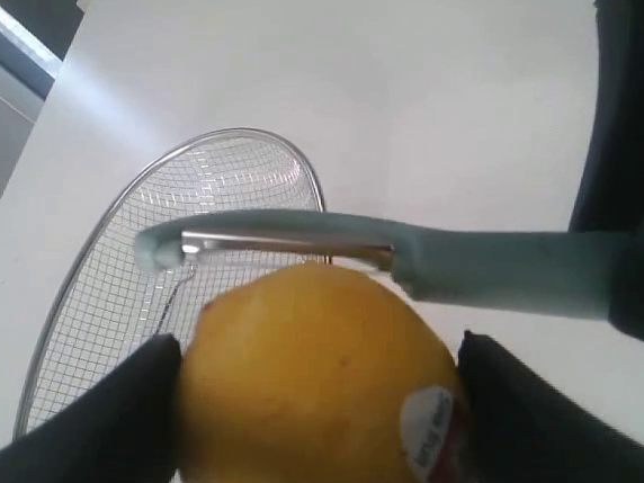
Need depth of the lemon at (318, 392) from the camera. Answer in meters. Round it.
0.09 m

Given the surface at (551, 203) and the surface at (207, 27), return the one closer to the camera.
the surface at (551, 203)

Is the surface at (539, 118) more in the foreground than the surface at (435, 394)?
no

